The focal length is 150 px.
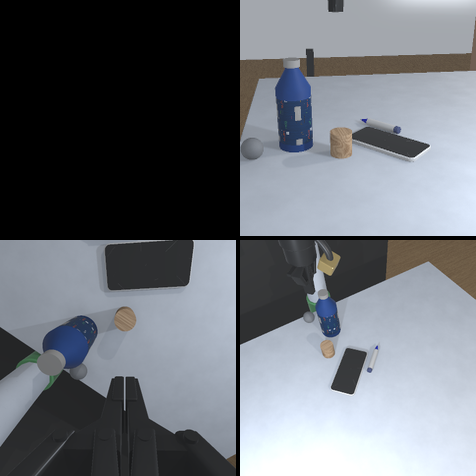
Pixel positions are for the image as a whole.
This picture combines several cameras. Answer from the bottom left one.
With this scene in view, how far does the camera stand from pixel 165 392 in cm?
40.3

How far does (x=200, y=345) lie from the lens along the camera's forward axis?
13.77 inches

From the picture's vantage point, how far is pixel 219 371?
374mm

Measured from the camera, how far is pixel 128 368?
379 mm

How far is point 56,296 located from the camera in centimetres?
31.8

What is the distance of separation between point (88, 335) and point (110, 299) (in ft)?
0.339

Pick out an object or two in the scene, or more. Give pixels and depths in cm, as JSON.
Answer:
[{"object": "bottle", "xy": [67, 345], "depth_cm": 20.9}, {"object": "ball", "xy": [78, 372], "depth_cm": 34.2}, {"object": "cylinder", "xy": [125, 318], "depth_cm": 28.6}, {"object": "phone", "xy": [148, 264], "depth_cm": 28.3}]

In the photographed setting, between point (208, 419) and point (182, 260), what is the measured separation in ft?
1.347

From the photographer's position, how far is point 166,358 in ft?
1.196

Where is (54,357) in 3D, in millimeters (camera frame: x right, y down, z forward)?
(-74, 0, 183)

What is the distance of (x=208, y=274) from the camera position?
294 mm

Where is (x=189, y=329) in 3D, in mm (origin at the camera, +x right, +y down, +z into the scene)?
(157, -62, 336)

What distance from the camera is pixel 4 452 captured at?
0.445m
